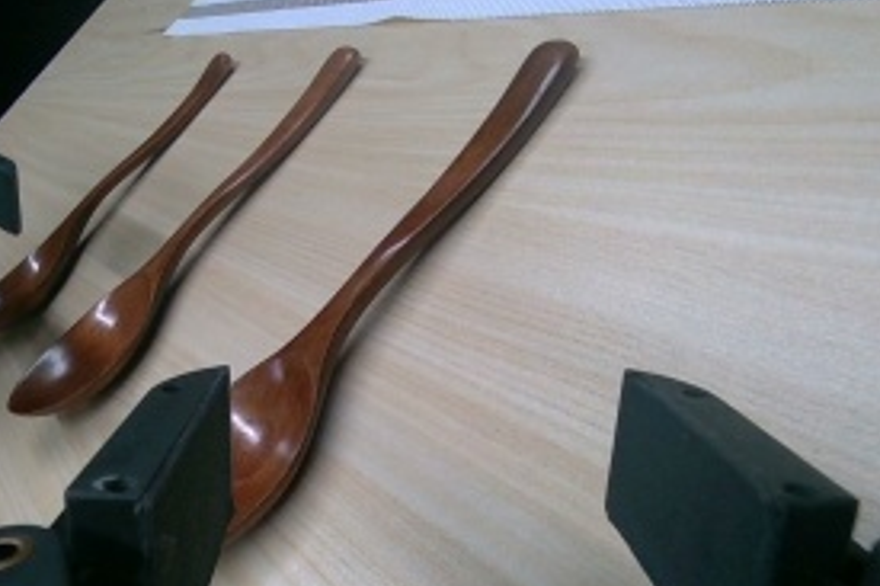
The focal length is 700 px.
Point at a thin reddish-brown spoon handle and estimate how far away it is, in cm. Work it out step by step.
Position in the image: (545, 72)
Opposite edges: (310, 359), (571, 47)
Span in pixels = √((571 - 310)² + (359 - 47)²) = 407 px
Actual span ≈ 11.3 cm
Depth = focal length × actual span / span in pixels = 700 × 11.3 / 407 = 19.4 cm
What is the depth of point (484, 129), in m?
0.195
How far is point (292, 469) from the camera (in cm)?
16.3
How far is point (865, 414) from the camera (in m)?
0.112
